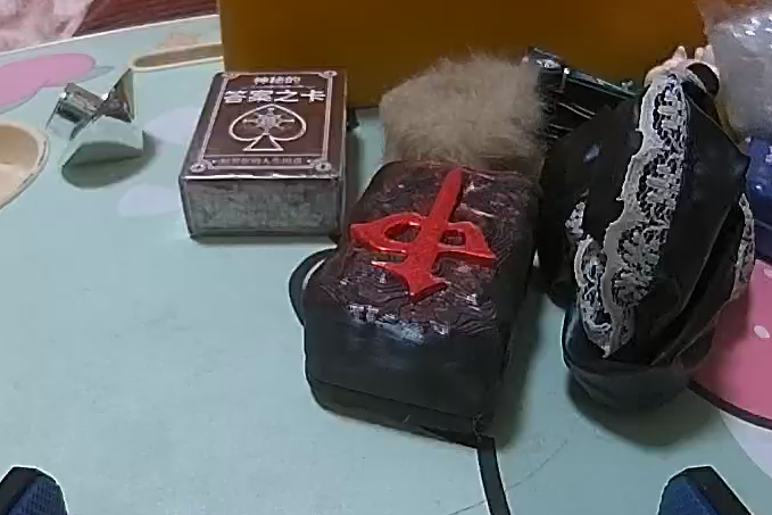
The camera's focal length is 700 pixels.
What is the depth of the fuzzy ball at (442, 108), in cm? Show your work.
Actual size ≈ 4.3 cm
Edge pixels: (381, 101), (543, 120)
Size in pixels = √((543 - 381)² + (120 - 101)²) = 163 px
Depth = focal length × actual size / size in pixels = 700 × 4.3 / 163 = 18.5 cm
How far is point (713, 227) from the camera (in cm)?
11.2
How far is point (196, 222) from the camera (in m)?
0.171
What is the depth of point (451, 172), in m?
0.148
